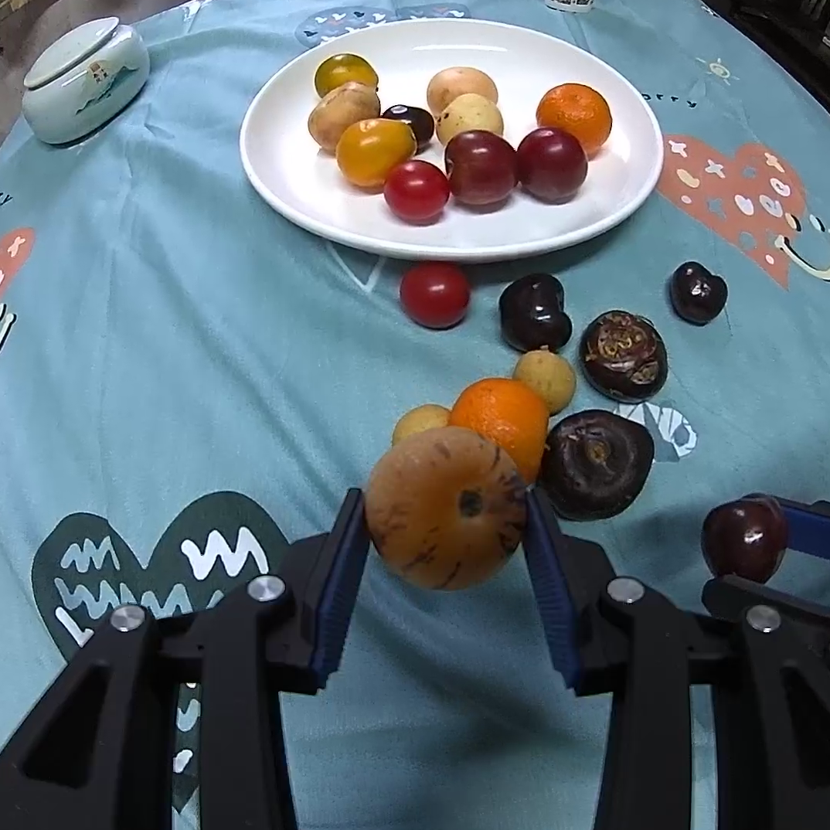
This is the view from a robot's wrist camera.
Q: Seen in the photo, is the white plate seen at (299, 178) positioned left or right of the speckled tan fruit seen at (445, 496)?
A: left
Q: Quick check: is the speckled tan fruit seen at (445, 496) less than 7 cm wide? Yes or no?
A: yes
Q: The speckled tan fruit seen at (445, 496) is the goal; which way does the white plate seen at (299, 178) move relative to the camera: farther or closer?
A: closer
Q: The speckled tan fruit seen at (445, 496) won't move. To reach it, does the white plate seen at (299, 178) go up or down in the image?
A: down
